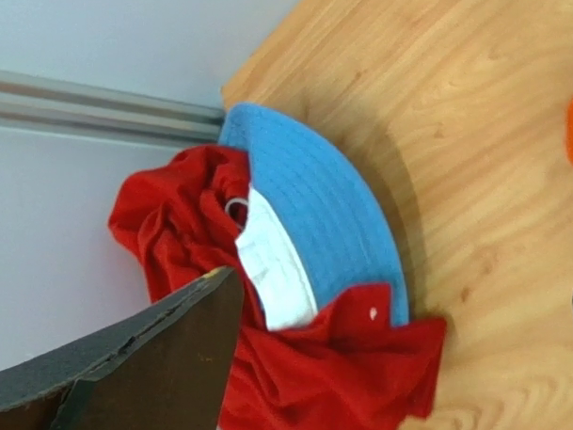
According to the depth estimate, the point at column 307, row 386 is 35 centimetres from the camera.
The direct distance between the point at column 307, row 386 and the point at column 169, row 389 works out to 25 centimetres.
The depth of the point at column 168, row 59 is 52 centimetres.
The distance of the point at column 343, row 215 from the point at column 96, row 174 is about 25 centimetres.
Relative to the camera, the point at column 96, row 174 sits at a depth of 53 centimetres.
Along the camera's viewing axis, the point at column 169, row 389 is 11 centimetres out.
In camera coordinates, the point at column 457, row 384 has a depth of 35 centimetres.
